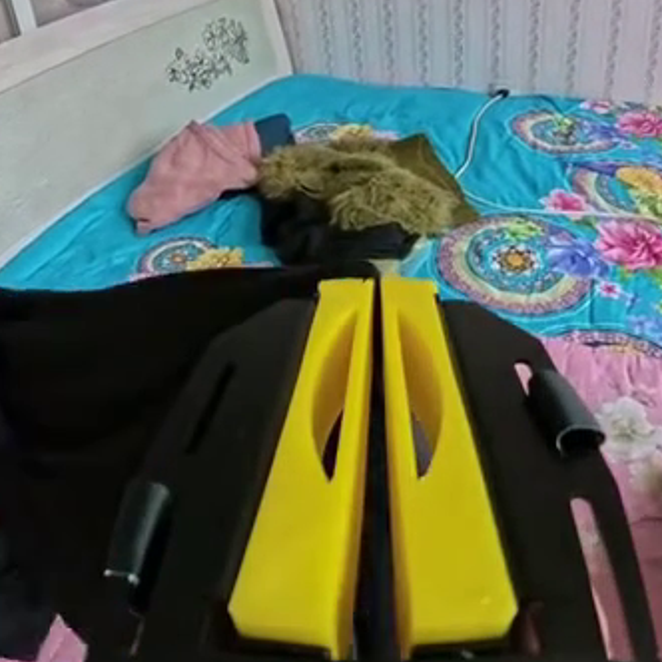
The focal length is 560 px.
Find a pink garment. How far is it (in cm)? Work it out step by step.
Location: (200, 164)
Edge pixels: (127, 200), (258, 136)
Size in pixels = sqrt((258 - 127)^2 + (200 - 136)^2) = 146 px
True size: about 41.8 cm
Distance from the camera = focal length * true size / size in pixels = 560 * 41.8 / 146 = 160.3 cm
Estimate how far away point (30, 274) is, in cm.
132.1
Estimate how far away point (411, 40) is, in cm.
206.5
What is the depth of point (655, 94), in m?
1.787
